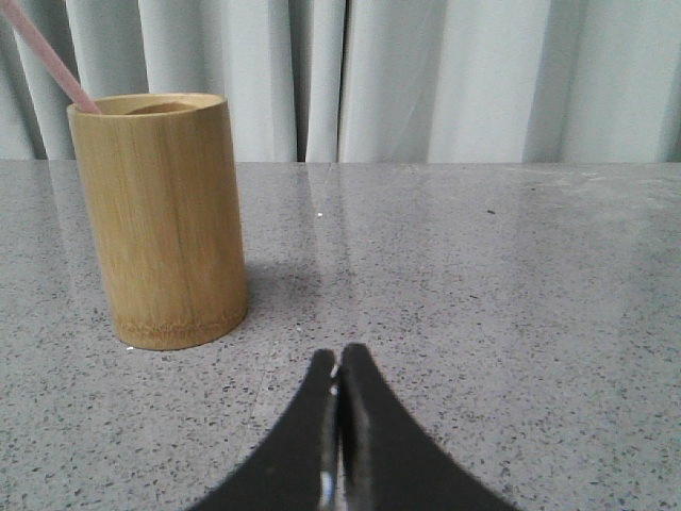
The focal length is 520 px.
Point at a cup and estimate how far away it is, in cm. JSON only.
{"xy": [154, 157], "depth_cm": 24.7}
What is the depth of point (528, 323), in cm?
31.4
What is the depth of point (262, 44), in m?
0.628
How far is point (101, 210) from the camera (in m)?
0.262
